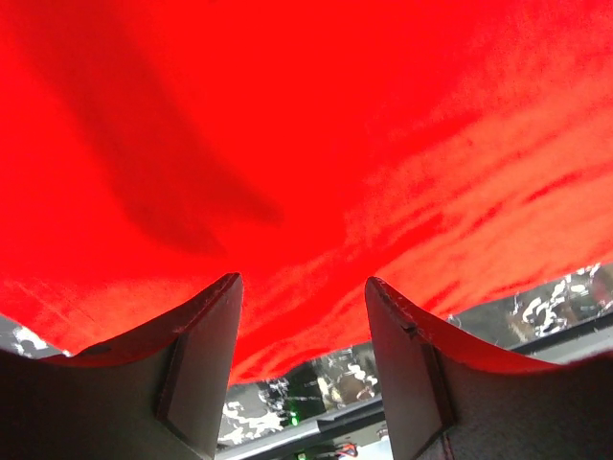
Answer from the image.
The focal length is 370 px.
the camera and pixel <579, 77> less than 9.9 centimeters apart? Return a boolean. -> False
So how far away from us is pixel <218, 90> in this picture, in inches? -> 4.1 inches
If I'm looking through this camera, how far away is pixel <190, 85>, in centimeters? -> 10.1 centimeters
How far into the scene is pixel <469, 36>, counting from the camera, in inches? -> 4.3 inches
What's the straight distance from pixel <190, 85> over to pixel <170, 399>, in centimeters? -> 7.8 centimeters
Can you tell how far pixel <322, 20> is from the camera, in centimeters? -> 9.7 centimeters
